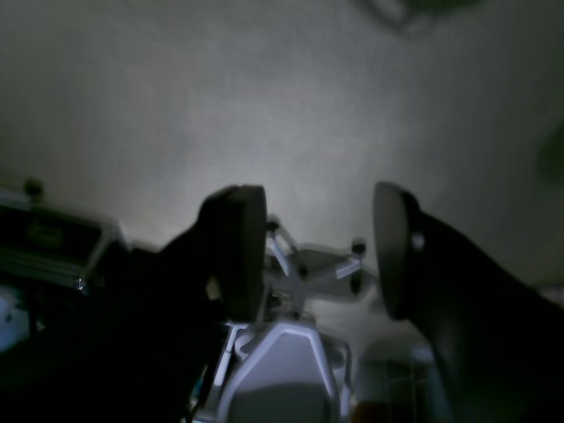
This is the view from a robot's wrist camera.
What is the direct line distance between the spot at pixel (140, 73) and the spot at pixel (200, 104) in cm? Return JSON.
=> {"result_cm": 4.2}
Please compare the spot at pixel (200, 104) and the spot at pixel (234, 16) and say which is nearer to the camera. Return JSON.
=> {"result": "spot at pixel (234, 16)"}
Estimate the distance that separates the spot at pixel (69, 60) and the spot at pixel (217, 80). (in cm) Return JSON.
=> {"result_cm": 10.1}
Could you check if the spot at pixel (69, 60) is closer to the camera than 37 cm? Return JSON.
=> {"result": true}
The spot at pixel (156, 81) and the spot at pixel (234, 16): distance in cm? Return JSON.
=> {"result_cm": 7.6}
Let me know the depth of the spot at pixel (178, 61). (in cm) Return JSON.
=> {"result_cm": 21.7}
